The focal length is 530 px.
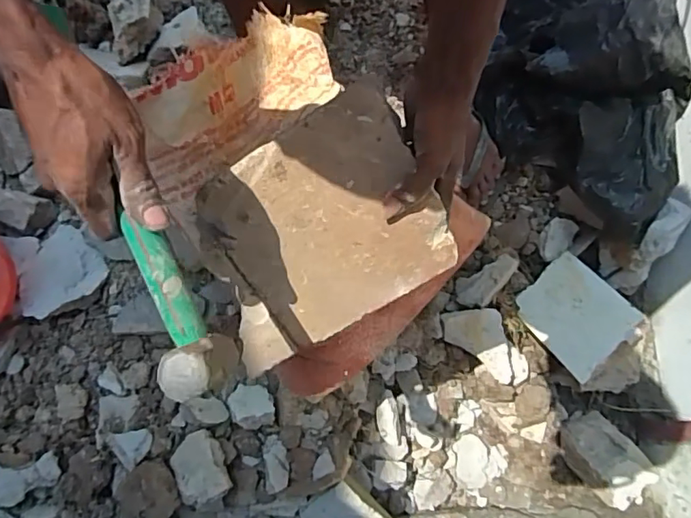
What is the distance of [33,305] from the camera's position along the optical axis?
78.0 centimetres

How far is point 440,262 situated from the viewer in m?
0.529

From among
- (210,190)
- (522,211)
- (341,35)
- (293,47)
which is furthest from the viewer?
(341,35)

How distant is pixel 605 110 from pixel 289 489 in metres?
0.757

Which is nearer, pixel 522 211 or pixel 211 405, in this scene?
pixel 211 405

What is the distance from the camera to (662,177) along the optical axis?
2.683 ft

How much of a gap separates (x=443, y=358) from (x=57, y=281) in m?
0.627

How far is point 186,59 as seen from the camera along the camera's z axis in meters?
0.554

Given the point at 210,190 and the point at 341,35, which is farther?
the point at 341,35

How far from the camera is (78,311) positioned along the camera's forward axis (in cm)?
84.5

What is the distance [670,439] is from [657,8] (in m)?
0.649

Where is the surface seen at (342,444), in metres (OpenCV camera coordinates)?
(-0.005, 0.276, 0.796)

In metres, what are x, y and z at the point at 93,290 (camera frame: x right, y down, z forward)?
(-0.394, 0.048, 0.835)

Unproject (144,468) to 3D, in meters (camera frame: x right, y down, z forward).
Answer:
(-0.272, 0.285, 0.726)

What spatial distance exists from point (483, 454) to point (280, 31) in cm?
75.6

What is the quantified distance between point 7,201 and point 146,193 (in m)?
0.616

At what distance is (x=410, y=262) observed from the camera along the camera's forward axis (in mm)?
529

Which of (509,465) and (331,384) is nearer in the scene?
(331,384)

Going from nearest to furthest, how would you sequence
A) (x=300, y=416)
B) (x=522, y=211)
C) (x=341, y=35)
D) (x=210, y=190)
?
(x=210, y=190), (x=300, y=416), (x=522, y=211), (x=341, y=35)

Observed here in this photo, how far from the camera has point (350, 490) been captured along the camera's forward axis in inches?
29.26

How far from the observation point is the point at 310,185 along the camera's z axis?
506 millimetres

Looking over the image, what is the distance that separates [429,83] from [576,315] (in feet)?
1.744

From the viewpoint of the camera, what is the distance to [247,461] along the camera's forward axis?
2.533 ft
